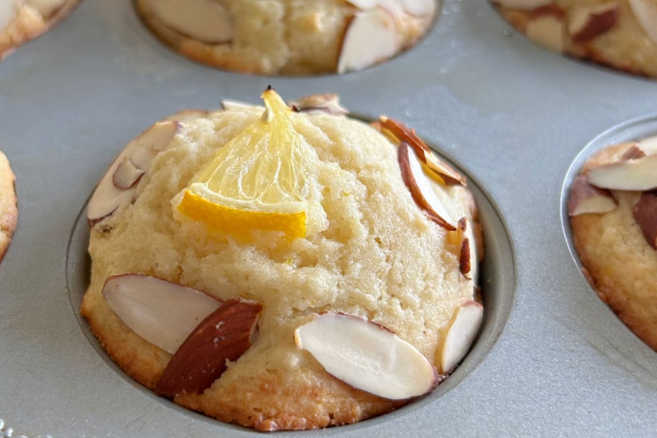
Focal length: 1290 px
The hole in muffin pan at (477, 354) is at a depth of 20 centimeters.
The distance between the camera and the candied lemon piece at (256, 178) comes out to 20 centimeters.
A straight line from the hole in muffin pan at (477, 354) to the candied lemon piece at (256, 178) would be 4 centimeters long.
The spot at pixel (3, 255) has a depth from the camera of 21 centimeters.
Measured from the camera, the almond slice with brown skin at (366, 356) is 19 centimeters away.
